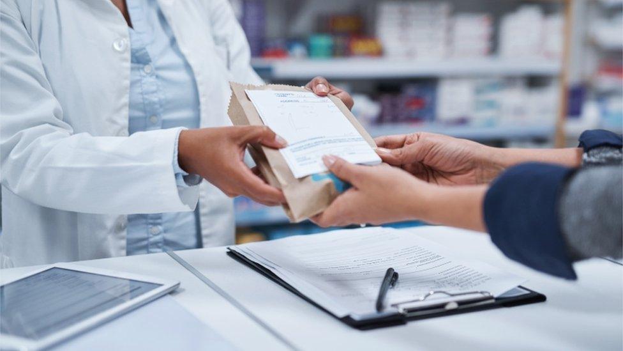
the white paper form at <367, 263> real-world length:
37 centimetres.
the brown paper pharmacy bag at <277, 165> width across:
12 centimetres.
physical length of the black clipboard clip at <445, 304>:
11 centimetres.
